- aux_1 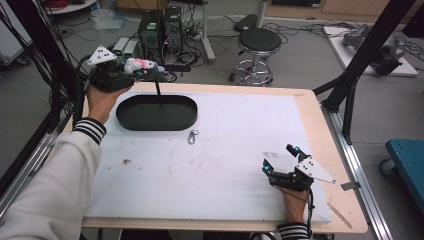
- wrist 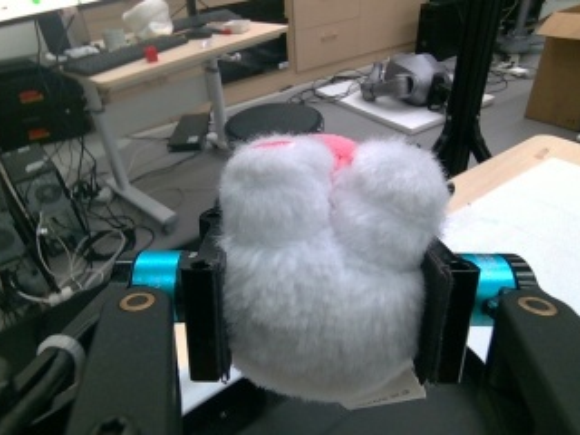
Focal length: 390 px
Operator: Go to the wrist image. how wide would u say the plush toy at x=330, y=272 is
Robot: 4.1 cm.
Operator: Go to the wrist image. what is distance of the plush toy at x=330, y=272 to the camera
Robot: 7.7 cm.
